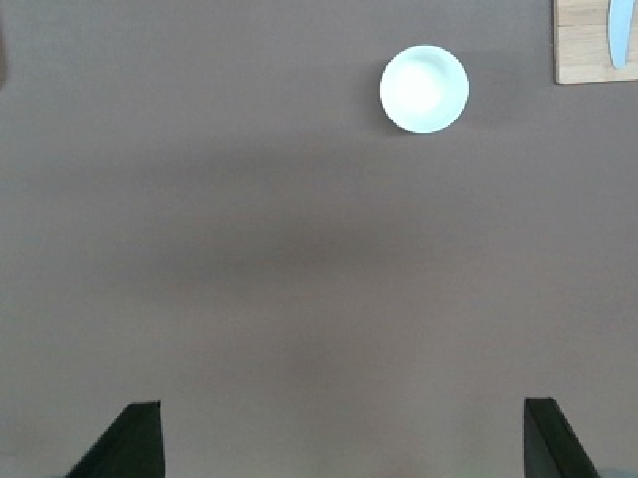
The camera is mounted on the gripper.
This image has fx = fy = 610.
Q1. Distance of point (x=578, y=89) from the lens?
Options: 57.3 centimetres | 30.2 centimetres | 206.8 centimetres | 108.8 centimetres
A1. 57.3 centimetres

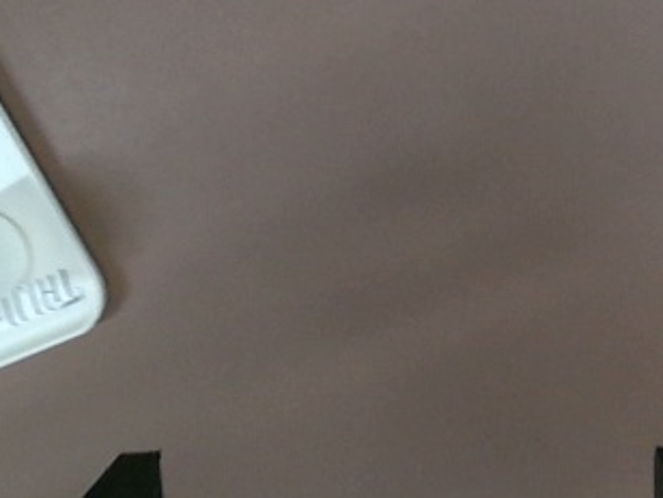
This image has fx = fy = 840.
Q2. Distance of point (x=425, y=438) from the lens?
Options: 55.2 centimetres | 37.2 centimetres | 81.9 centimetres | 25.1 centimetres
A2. 55.2 centimetres

